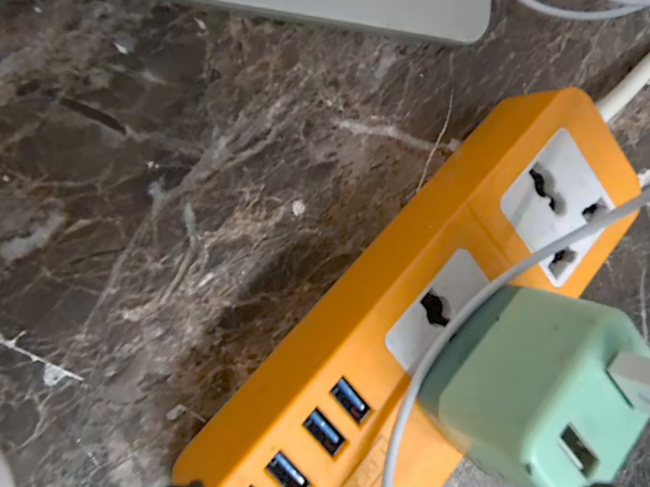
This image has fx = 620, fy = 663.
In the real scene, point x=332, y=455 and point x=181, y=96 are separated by 3.8 in, point to point.
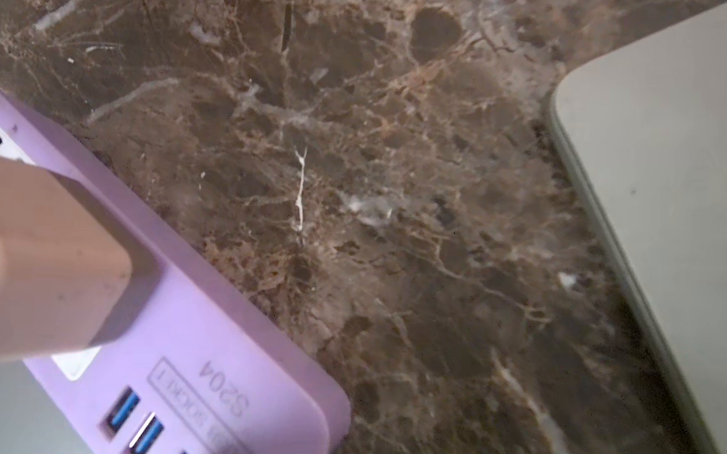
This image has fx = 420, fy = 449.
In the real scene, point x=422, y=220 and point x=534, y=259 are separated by 1.2 in, point to point.
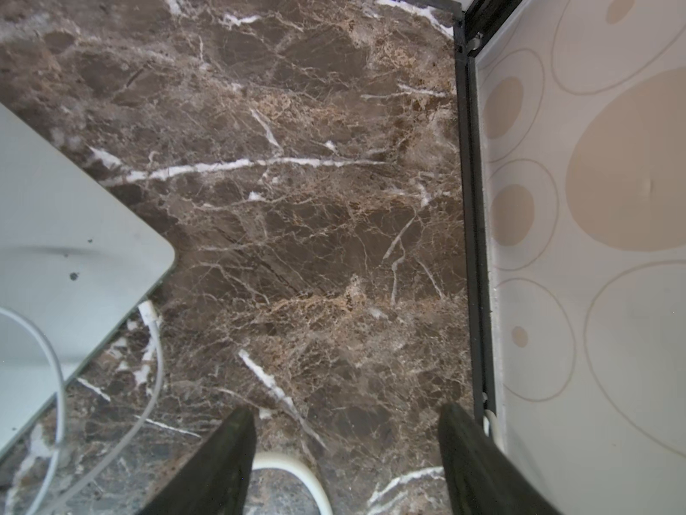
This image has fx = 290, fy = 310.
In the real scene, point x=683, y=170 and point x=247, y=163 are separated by 10.9 in, point to point.
